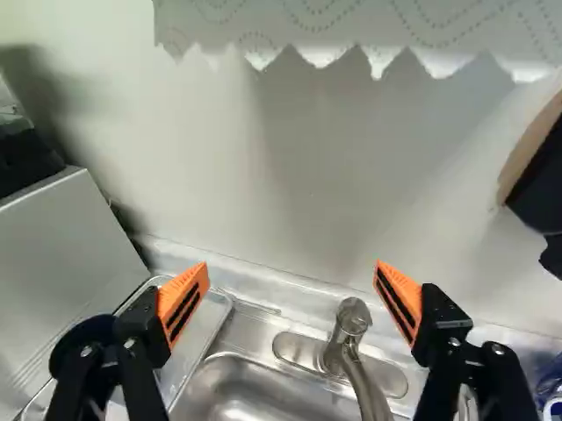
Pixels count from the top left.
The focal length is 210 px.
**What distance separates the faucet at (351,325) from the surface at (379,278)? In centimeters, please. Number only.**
17.4

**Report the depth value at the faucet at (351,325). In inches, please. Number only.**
12.0

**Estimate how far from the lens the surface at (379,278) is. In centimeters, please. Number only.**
17.0

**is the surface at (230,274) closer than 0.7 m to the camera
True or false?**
True.

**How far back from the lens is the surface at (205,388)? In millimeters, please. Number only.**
427

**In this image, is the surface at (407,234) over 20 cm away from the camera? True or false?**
True.

